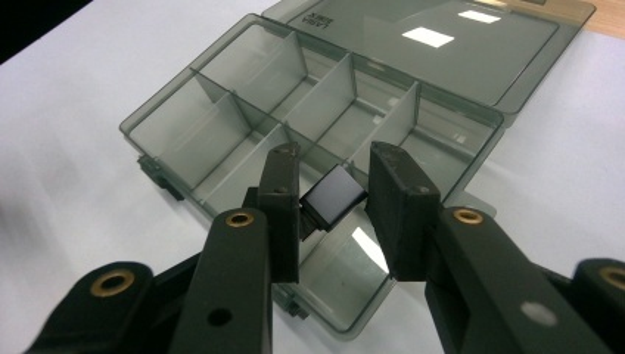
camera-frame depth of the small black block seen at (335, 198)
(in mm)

It's 92 mm away.

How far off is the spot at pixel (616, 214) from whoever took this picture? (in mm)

Estimated at 162 mm.

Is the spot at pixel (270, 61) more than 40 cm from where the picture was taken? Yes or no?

No.

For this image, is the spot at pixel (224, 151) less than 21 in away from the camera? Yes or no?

Yes.

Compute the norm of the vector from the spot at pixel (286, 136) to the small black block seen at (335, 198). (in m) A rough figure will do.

It's about 0.11 m.

